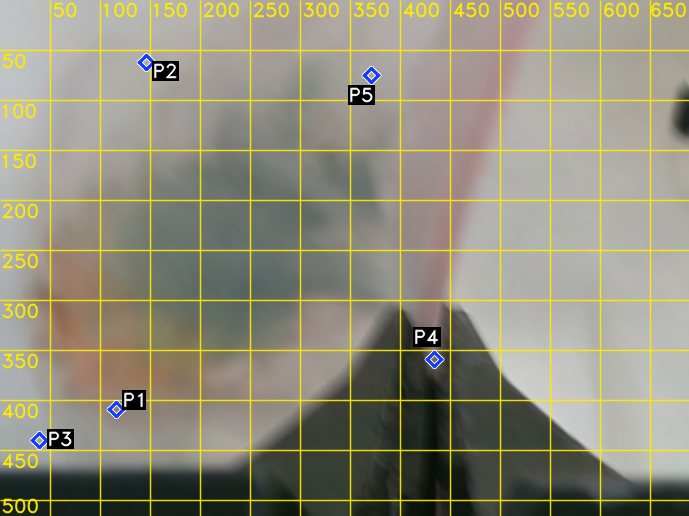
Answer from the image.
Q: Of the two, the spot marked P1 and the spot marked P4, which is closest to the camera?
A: spot marked P4
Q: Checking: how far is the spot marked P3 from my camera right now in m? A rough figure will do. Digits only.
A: 0.42
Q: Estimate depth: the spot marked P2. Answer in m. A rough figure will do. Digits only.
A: 0.42
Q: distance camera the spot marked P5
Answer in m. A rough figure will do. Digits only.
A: 0.42
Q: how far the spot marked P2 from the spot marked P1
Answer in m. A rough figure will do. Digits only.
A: 0.17
